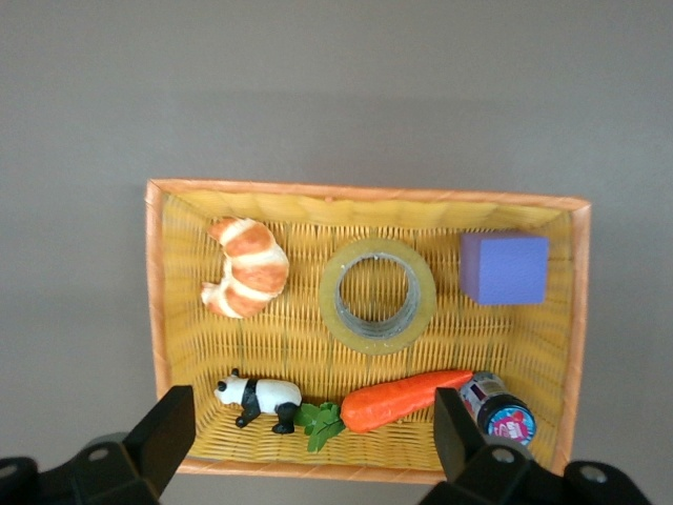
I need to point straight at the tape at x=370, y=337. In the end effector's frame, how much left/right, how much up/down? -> 3.9 centimetres to the right and 3.4 centimetres down
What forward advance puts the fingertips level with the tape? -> About 22.4 centimetres
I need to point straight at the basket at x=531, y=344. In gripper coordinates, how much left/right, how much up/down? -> 20.9 centimetres to the right and 5.1 centimetres down
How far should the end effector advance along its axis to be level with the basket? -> About 25.4 centimetres
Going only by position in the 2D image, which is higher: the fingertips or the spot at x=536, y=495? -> The fingertips
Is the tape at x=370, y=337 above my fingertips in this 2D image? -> Yes
